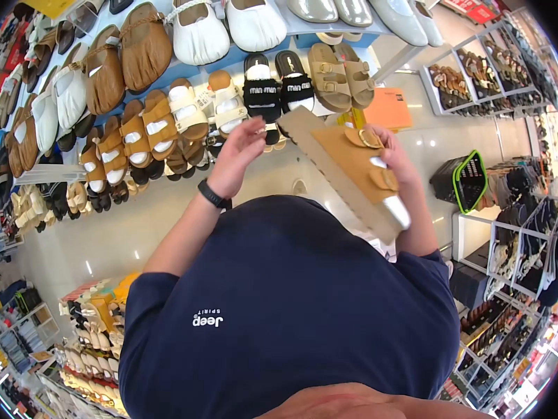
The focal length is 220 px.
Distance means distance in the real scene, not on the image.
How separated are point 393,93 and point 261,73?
0.78 metres

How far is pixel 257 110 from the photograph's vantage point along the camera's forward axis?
0.58 m

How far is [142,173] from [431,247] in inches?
45.98

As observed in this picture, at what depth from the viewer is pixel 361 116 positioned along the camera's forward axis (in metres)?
0.89

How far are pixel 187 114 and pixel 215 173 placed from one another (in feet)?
1.08

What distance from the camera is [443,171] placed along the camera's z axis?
178.2cm

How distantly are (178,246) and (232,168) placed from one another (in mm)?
164

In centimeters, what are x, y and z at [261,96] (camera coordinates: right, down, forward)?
(-4.6, -32.5, 55.3)

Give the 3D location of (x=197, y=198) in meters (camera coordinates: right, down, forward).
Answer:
(-0.142, -0.019, 0.355)

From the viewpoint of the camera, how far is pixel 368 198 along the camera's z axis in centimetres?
23.1

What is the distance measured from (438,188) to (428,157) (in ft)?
1.20

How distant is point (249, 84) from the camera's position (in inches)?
20.70

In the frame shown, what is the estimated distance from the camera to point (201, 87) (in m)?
0.59

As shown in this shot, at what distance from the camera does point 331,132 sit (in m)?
0.27

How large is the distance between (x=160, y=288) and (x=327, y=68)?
26.36 inches

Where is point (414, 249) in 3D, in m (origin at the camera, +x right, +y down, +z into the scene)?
(0.281, 0.081, 0.372)

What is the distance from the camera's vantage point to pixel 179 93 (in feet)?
1.66

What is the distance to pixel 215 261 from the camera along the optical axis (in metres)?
0.30
